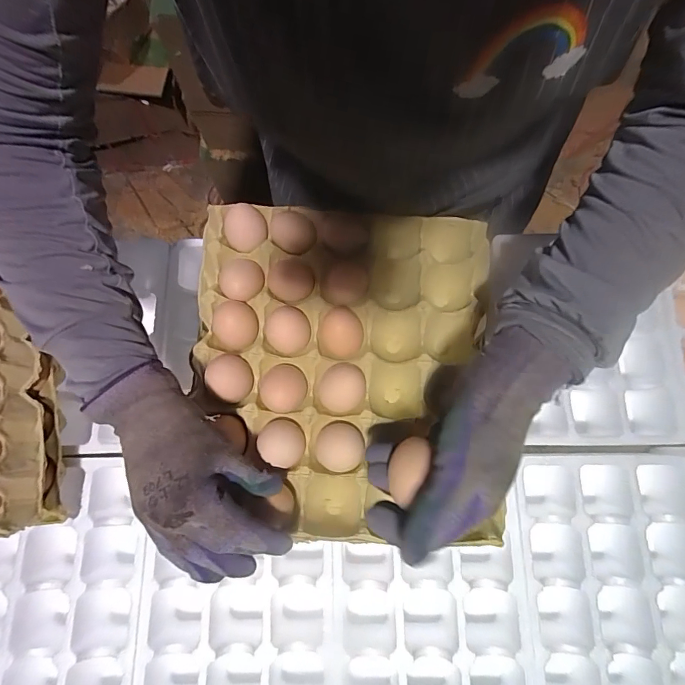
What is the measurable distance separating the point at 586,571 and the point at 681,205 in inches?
13.65

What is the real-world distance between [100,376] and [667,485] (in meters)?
0.556

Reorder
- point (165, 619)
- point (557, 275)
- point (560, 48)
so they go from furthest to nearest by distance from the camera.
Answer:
point (165, 619) → point (557, 275) → point (560, 48)

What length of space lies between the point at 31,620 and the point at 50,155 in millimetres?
455

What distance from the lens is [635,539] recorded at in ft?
1.340

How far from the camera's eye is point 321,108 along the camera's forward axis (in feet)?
0.795

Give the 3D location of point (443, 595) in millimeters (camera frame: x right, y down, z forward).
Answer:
(113, 281, 447)

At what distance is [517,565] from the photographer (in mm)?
397

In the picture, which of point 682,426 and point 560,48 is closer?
point 560,48

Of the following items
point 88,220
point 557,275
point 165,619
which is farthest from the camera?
point 165,619

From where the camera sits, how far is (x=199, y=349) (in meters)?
0.354

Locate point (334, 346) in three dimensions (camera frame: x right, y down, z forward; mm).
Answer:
(-8, 3, 366)

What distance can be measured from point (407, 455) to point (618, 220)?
20.8cm

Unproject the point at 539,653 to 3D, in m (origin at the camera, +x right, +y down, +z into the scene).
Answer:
(0.185, 0.291, 0.377)

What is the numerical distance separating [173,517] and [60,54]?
11.07 inches

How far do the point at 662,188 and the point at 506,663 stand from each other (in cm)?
46.1

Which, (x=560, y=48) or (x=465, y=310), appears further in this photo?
(x=465, y=310)

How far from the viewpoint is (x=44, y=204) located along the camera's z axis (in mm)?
266

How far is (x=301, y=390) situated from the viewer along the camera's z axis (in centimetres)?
35.1

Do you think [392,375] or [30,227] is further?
[392,375]

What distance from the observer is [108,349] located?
0.888ft

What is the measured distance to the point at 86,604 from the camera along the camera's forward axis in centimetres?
39.6

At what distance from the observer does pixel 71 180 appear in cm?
27.7
